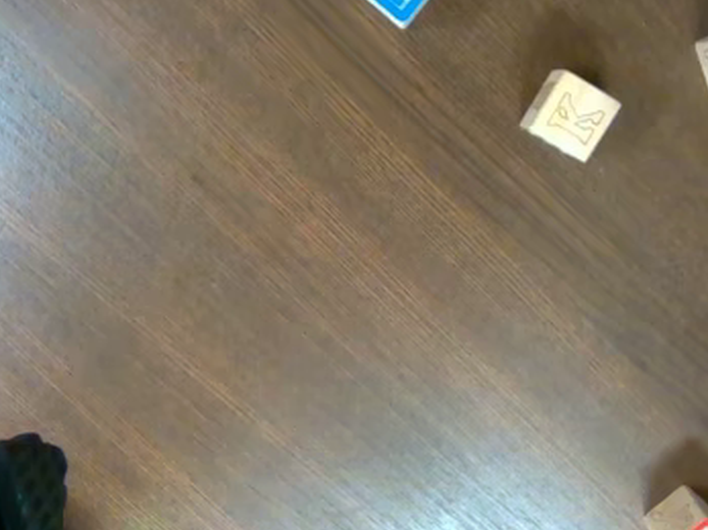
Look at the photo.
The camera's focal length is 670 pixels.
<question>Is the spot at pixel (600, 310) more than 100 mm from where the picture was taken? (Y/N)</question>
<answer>Y</answer>
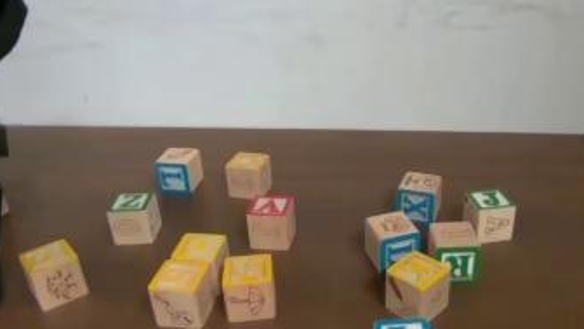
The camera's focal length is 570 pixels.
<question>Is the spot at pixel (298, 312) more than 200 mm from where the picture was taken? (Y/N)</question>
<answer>Y</answer>
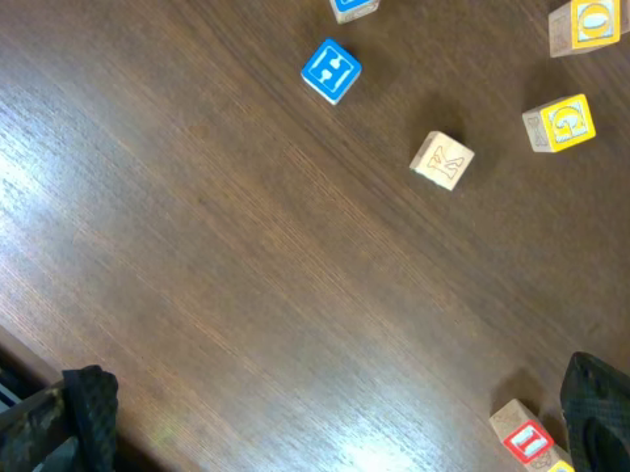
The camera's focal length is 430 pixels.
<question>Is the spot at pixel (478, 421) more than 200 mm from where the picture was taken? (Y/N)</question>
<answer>Y</answer>
